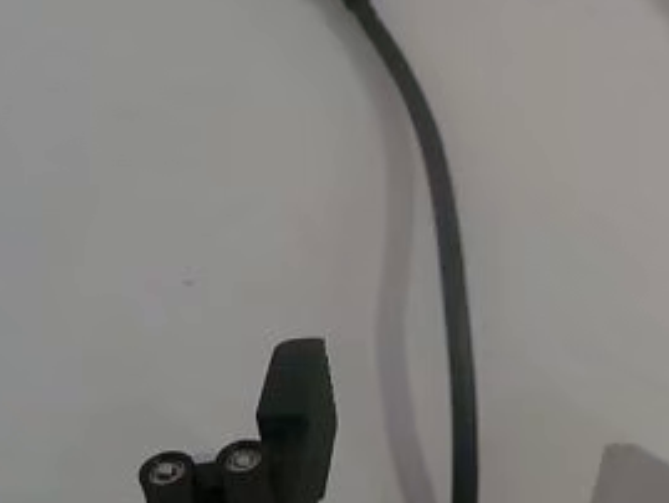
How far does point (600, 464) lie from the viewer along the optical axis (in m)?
0.21

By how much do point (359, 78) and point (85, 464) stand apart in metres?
0.12

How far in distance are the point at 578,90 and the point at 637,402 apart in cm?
8.3

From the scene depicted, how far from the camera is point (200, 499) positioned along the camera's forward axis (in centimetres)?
15.3

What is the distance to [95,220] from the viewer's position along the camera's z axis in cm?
26.3

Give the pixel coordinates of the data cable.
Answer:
(451, 282)

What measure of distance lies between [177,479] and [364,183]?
112mm

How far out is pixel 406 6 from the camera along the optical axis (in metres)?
0.27

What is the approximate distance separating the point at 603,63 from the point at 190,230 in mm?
113

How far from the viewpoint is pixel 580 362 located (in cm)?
21.9

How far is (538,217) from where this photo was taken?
23.5 cm

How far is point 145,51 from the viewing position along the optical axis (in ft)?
0.91

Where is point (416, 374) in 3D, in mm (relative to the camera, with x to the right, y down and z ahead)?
(19, 29, 228)

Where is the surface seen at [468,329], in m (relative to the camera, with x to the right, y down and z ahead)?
(0.032, 0.018, 0.229)

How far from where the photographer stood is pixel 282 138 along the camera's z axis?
25.8cm
